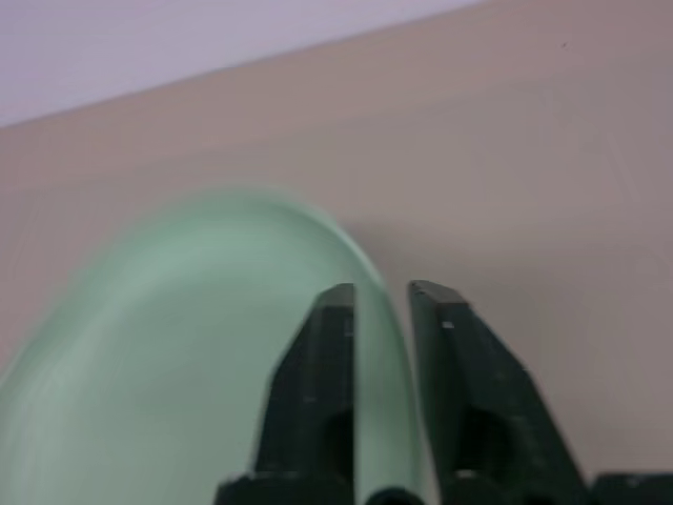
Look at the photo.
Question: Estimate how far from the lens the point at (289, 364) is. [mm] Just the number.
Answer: 71

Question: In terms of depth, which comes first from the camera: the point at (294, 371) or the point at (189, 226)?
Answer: point at (294, 371)

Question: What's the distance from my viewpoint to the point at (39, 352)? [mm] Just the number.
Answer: 181

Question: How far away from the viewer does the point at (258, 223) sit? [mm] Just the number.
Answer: 169

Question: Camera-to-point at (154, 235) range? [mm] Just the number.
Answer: 193

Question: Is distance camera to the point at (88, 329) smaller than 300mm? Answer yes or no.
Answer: yes

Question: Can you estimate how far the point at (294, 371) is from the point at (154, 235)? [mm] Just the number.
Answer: 148

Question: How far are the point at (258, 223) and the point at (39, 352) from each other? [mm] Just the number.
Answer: 114

